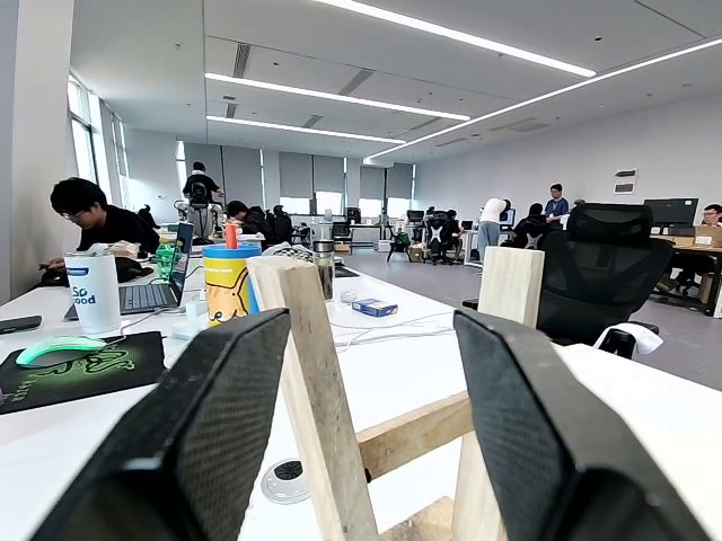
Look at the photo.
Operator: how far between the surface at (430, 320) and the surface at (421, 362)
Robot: 24.2 cm
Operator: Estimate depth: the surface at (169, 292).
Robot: 103.7 cm
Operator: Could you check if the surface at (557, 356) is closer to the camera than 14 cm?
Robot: yes
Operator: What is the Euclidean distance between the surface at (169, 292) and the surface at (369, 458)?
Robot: 105.3 cm
